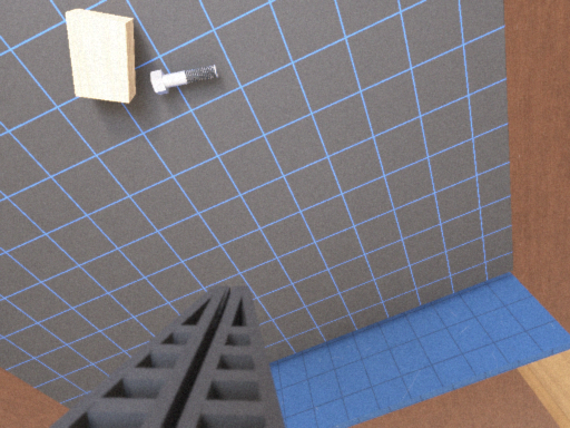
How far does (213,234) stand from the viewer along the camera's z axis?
462 millimetres

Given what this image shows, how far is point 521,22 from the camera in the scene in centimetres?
126.3

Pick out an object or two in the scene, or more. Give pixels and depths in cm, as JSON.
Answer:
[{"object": "block", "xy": [101, 55], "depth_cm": 30.5}, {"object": "bolt", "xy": [179, 78], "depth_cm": 33.9}]

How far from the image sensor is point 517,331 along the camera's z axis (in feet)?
1.808

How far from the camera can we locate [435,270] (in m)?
0.559

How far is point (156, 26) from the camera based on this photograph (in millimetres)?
326

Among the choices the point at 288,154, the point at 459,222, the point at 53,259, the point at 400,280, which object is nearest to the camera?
the point at 288,154

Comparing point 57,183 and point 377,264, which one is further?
point 377,264

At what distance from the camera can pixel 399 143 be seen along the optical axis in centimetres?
42.7

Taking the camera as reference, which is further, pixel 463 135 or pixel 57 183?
pixel 463 135

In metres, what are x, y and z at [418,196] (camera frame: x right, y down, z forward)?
(0.174, -0.023, 0.475)

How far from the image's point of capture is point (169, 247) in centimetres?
46.4

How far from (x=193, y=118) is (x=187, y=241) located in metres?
0.161

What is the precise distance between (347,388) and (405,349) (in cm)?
11.4

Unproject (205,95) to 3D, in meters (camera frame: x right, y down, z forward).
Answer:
(-0.080, -0.119, 0.366)

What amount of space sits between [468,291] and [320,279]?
28.6 centimetres

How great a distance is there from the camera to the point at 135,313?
0.520 m

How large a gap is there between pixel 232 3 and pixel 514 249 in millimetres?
2045
